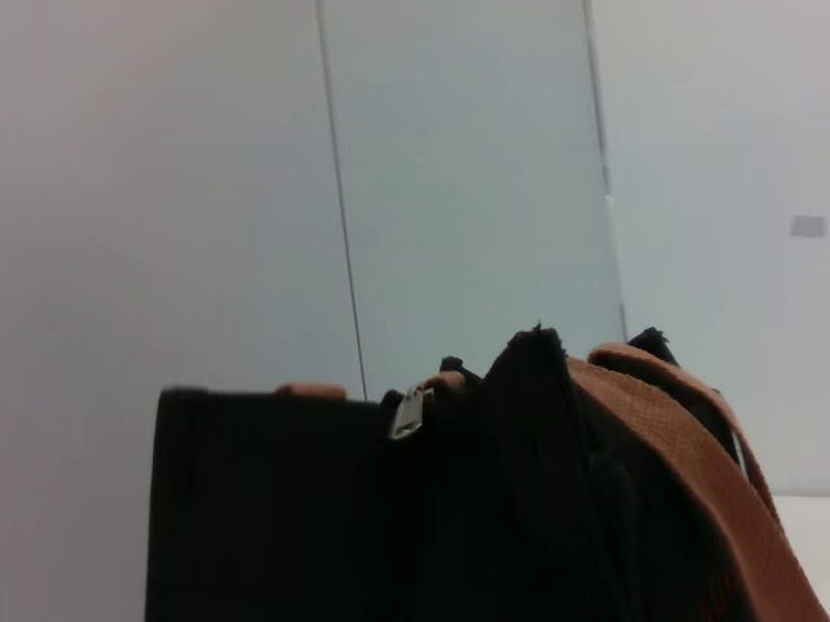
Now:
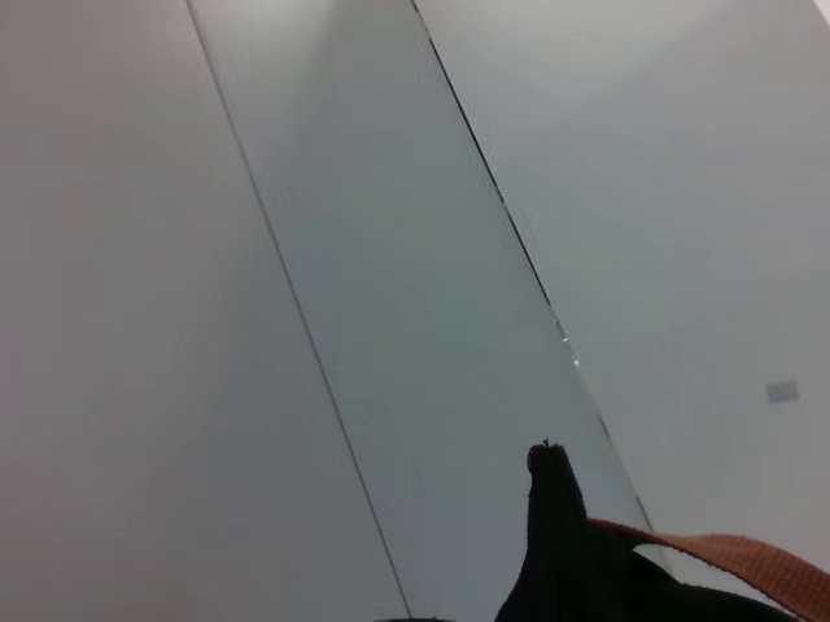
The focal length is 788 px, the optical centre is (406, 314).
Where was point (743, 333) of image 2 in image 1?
[787, 158]
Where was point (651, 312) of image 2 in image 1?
[697, 117]
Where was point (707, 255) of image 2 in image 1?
[777, 64]
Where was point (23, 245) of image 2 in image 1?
out of view
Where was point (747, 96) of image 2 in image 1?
out of view
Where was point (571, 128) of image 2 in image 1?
out of view
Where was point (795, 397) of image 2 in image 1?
[820, 234]
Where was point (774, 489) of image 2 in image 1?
[761, 324]
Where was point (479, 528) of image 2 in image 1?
[452, 285]
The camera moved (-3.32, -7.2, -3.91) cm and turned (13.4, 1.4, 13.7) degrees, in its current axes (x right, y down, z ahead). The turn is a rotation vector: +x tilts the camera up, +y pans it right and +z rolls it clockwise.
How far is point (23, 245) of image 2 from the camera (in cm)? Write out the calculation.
In image 1: out of view, so can't triangulate
Depth by eye ≈ 59.5 cm
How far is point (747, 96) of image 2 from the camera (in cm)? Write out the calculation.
In image 1: out of view, so can't triangulate
Depth by eye ≈ 88.0 cm
